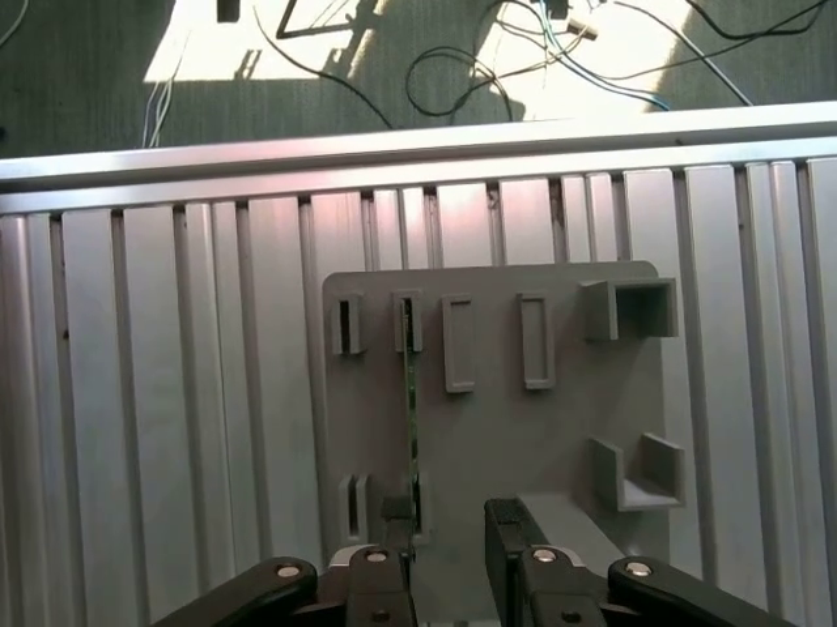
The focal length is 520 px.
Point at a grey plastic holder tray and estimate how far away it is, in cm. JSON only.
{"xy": [539, 378], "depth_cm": 30.8}
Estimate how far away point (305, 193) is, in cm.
32.8
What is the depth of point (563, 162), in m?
0.327
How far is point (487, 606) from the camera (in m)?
0.317
